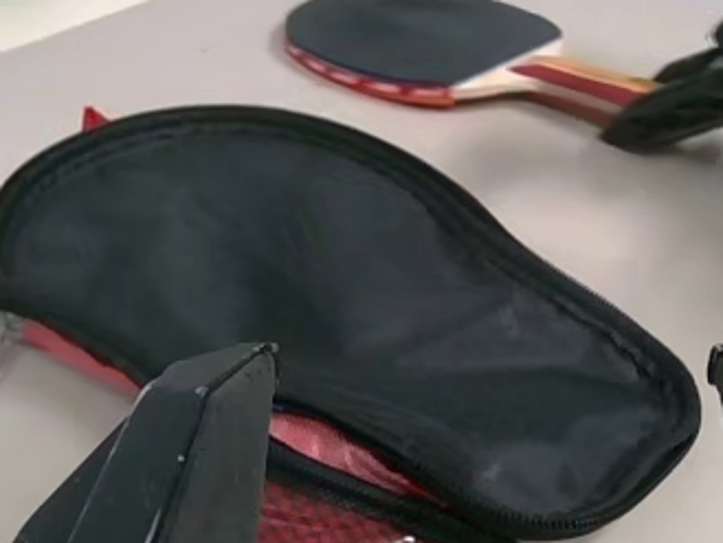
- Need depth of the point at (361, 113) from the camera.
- roughly 44.8 cm
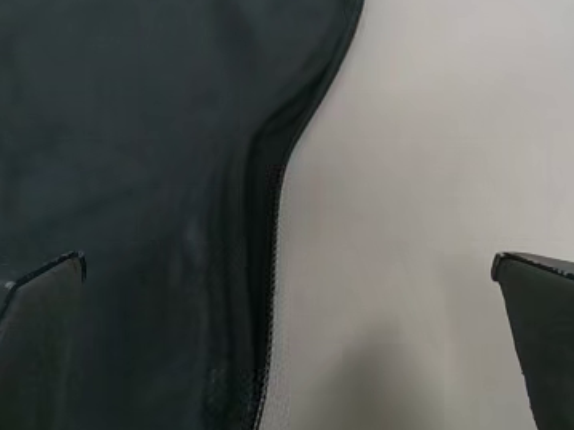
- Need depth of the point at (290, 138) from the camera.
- roughly 18.0 cm
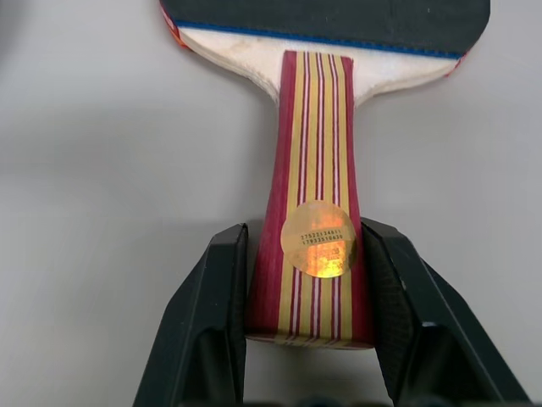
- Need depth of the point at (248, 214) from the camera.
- roughly 11.4 cm
